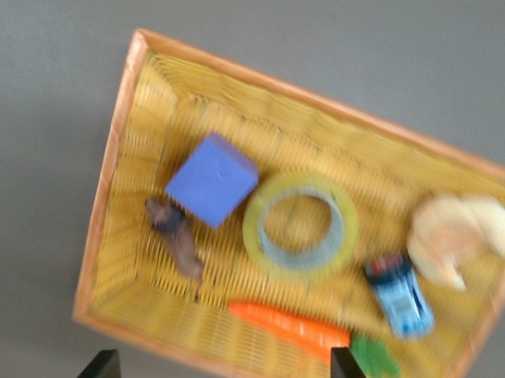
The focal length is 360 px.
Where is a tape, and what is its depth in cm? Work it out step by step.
Location: (325, 259)
Endpoints: (243, 225), (358, 225)
Size in the image = 358 - 243 = 115 px
Physical size ~ 10.9 cm
Distance = focal length * physical size / size in the image = 360 * 10.9 / 115 = 34.1 cm
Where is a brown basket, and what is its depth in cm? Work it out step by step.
Location: (180, 92)
Endpoints: (101, 172), (494, 322)
Size in the image = sqrt((494 - 101)**2 + (322 - 172)**2) = 421 px
Physical size ~ 39.7 cm
Distance = focal length * physical size / size in the image = 360 * 39.7 / 421 = 33.9 cm
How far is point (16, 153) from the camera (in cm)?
39.0
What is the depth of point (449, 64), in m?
0.349
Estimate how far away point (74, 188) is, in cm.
39.7
